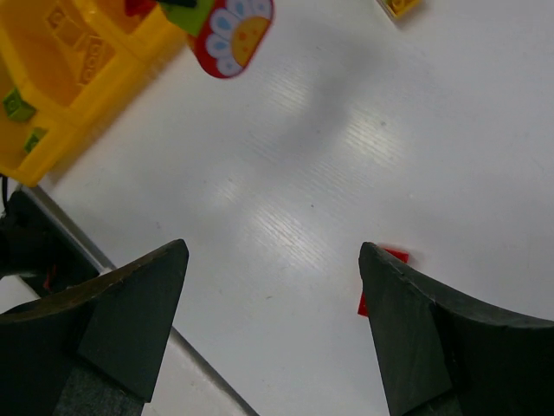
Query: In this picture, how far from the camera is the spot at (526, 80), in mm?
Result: Approximately 280 millimeters
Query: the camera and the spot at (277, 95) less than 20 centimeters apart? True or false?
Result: False
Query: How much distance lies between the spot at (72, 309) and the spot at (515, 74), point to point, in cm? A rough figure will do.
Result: Approximately 35 centimeters
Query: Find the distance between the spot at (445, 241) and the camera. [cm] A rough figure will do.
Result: Approximately 30 centimeters
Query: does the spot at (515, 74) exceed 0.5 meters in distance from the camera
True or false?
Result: False
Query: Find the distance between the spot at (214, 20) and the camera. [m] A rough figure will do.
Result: Approximately 0.20 meters
